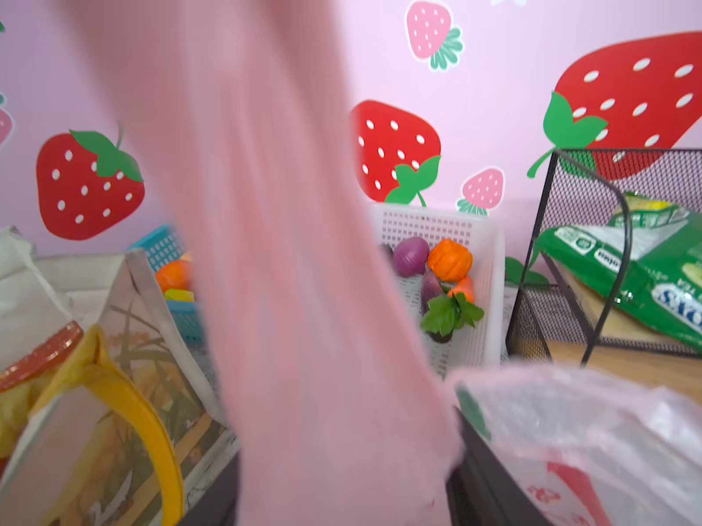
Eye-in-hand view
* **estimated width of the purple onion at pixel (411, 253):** 6 centimetres
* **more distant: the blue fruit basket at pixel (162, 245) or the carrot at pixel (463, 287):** The blue fruit basket
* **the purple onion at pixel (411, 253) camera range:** 50 centimetres
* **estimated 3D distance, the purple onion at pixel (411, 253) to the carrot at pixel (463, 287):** 11 centimetres
